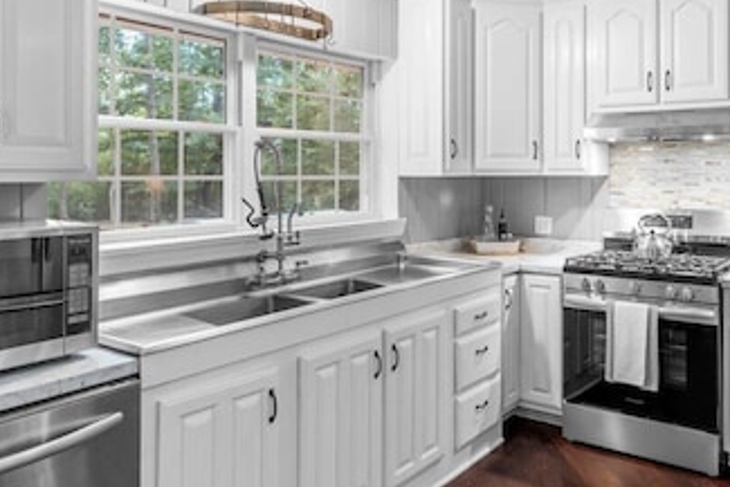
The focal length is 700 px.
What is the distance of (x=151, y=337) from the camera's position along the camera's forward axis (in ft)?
7.63

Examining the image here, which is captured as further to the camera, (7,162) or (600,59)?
(600,59)

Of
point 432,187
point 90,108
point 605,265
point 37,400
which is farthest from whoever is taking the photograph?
point 432,187

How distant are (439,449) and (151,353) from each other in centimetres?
158

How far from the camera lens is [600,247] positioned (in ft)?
13.6

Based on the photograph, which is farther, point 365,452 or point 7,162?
point 365,452

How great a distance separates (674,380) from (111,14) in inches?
116

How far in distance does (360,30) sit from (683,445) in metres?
2.66

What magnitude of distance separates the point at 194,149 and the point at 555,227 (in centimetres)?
234

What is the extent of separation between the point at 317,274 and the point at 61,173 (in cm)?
145

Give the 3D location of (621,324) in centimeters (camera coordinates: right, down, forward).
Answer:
(125, 39, 335)

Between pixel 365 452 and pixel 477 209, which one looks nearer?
pixel 365 452

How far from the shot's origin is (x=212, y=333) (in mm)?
2198

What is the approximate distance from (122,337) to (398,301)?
1082 mm

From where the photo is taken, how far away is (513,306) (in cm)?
378

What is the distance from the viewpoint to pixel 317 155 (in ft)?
12.2

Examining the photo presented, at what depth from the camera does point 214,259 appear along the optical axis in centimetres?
294

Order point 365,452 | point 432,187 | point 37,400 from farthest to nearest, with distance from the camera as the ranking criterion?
1. point 432,187
2. point 365,452
3. point 37,400

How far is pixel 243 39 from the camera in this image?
10.3 feet

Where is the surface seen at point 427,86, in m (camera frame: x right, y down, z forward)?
(0.36, -0.89, 3.86)

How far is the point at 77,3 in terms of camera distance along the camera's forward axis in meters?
2.15

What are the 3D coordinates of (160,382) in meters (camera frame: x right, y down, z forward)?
(-0.56, 0.38, 2.09)

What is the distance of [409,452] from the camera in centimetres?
300
